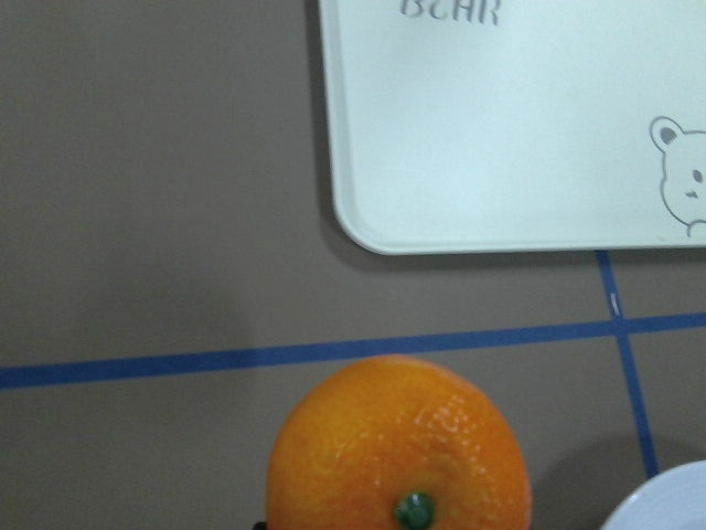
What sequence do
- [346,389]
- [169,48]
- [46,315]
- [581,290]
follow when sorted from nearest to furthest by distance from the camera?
[346,389], [46,315], [169,48], [581,290]

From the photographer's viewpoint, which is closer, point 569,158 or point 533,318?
point 533,318

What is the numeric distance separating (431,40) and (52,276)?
0.286 metres

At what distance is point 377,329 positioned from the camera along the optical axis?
28.9cm

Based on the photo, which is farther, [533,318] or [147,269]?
[533,318]

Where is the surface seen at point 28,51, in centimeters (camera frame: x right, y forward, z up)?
(-18.4, 28.8, 12.2)

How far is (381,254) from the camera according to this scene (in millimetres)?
303

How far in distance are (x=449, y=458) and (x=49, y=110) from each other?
0.916ft

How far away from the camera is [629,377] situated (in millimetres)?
321

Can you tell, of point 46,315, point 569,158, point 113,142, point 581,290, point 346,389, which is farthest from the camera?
point 569,158

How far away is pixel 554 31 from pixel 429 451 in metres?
0.385

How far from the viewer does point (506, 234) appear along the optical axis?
0.327 m

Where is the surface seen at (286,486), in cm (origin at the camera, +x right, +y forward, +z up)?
(-1.7, 13.2, -5.6)

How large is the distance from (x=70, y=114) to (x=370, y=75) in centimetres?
18.3

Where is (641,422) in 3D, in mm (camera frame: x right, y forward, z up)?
(176, 313, -94)

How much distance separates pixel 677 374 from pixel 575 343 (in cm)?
7.6

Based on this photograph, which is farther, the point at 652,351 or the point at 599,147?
the point at 599,147

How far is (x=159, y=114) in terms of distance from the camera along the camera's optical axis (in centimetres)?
29.6

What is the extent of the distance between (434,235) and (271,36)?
16.6 cm

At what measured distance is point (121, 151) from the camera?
283mm

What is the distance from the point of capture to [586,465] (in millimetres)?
295

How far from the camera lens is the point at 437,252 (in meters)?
0.302

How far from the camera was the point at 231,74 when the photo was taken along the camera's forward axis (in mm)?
315
